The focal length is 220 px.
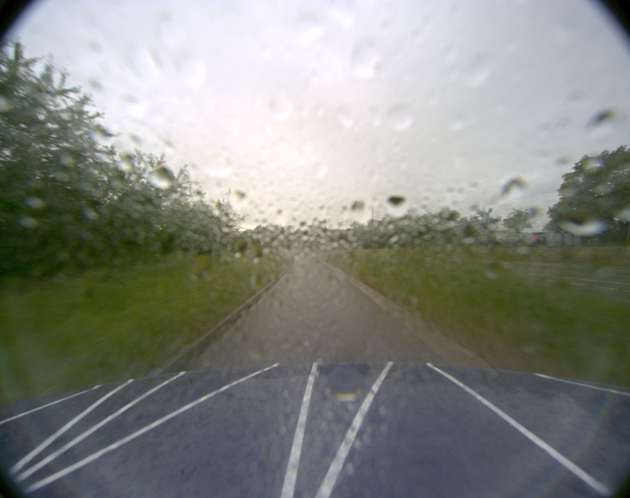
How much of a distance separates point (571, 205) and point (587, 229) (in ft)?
17.2

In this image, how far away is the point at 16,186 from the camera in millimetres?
5590

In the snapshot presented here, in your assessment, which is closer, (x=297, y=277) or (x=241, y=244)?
(x=297, y=277)

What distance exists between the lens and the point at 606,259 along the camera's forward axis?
12694 mm

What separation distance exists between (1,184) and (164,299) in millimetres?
5039

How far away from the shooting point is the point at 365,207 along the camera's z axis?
36.7 m

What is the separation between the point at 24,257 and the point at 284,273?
10.7 meters

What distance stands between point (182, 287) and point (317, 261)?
22.3 meters

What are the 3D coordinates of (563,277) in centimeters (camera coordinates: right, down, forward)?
(374, 39, 335)

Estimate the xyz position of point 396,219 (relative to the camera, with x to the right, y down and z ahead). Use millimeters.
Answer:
(26563, -10482, 73404)

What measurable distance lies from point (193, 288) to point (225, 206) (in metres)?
19.5

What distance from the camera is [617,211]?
67.3ft

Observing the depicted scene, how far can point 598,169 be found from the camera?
2173 centimetres

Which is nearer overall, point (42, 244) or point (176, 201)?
point (42, 244)

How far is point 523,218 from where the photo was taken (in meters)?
28.9

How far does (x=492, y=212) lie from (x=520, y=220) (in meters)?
5.03

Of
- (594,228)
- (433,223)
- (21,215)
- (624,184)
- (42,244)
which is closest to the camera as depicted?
(21,215)

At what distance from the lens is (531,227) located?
2902 centimetres

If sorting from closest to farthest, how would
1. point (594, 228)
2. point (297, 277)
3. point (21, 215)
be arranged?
point (21, 215)
point (297, 277)
point (594, 228)

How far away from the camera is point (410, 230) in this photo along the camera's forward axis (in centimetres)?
4099

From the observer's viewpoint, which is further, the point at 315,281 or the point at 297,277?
the point at 297,277

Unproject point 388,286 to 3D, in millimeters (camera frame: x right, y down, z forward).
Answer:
(2271, 1119, 7007)

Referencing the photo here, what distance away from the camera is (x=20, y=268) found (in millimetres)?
6630
